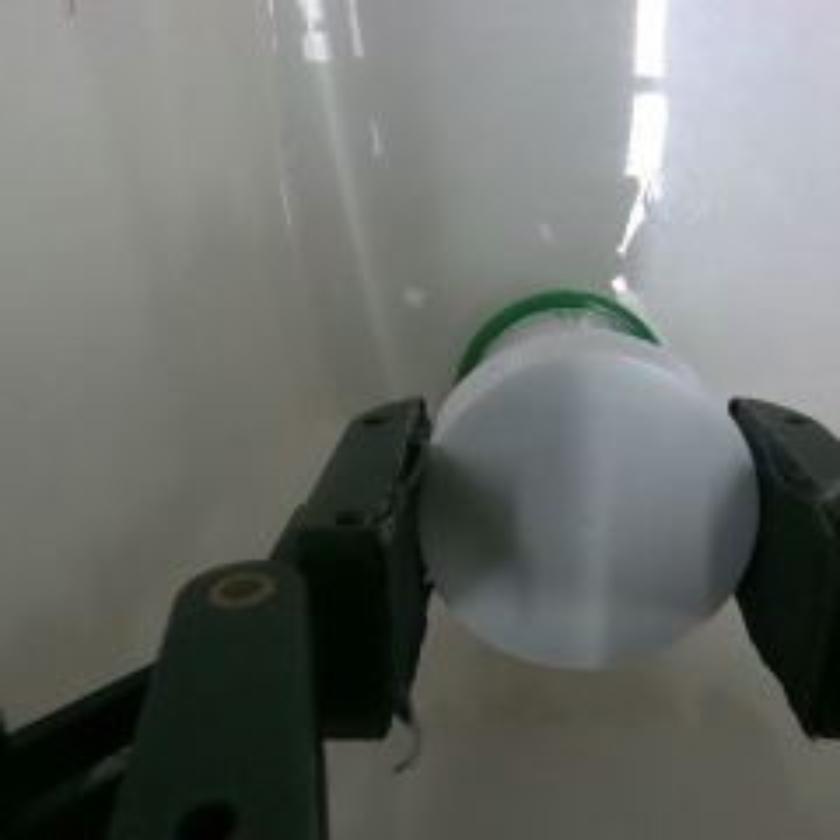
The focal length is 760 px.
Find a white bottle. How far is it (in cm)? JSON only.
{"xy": [582, 526], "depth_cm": 8.8}
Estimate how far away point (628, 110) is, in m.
0.144
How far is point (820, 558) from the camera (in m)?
0.075
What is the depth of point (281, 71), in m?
0.138
